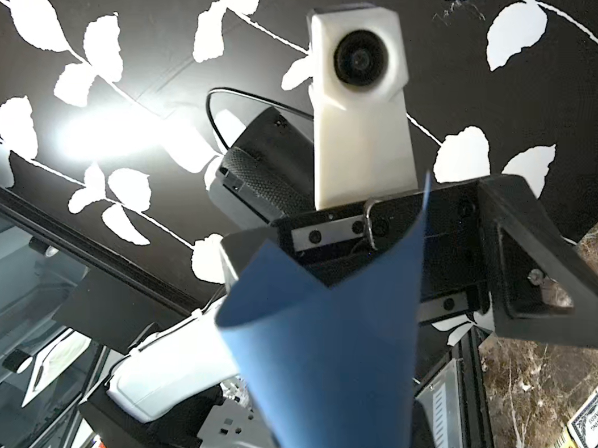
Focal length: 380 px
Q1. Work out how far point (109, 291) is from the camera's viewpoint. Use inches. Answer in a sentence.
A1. From the lens, point (109, 291) is about 34.4 inches away.

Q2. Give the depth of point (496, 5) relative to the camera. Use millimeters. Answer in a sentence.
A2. The range from the camera to point (496, 5) is 448 millimeters.

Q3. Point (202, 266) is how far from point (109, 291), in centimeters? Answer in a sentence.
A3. Measured in 3D, the distance from point (109, 291) to point (202, 266) is 20.5 centimeters.

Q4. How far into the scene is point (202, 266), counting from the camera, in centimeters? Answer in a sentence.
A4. From the viewpoint of this photo, point (202, 266) is 79.5 centimeters away.

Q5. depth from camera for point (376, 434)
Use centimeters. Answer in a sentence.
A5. The camera is separated from point (376, 434) by 6.9 centimeters.

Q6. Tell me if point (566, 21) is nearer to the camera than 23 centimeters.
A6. no

